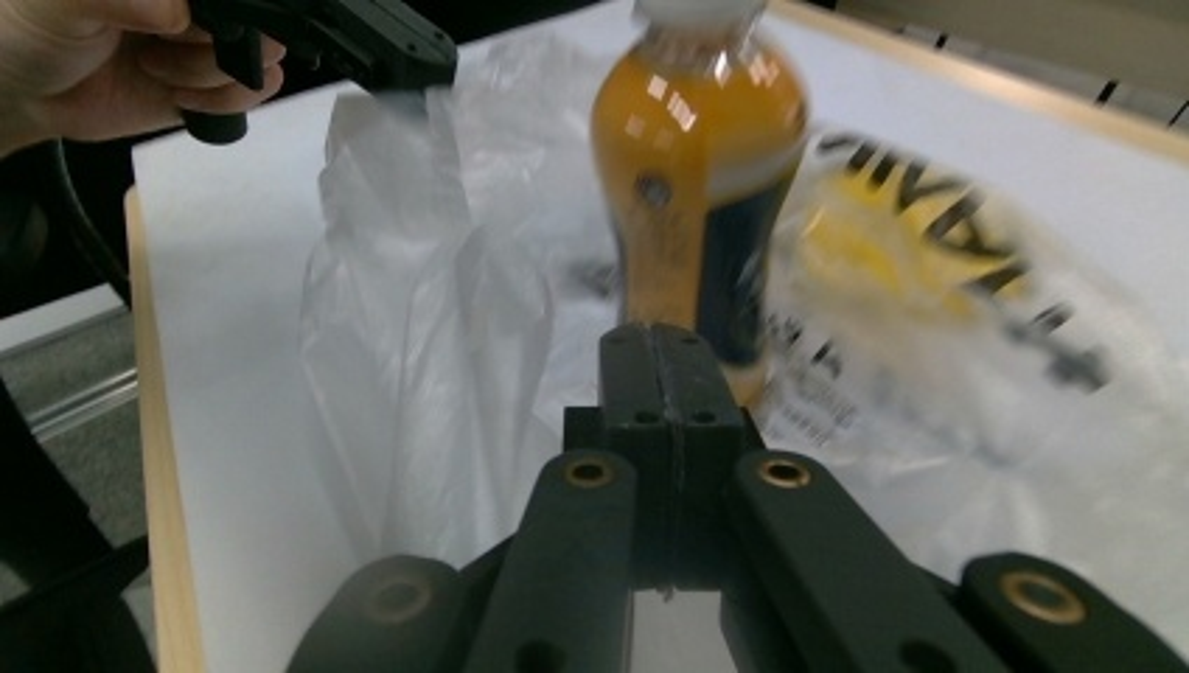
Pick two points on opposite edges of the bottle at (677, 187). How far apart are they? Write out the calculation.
Actual size ≈ 5.0 cm
Edges: (601, 174), (780, 206)
Apparent size = √((780 - 601)² + (206 - 174)²) = 182 px
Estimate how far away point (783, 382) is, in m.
0.243
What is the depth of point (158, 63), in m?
0.222
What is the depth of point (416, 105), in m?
0.180
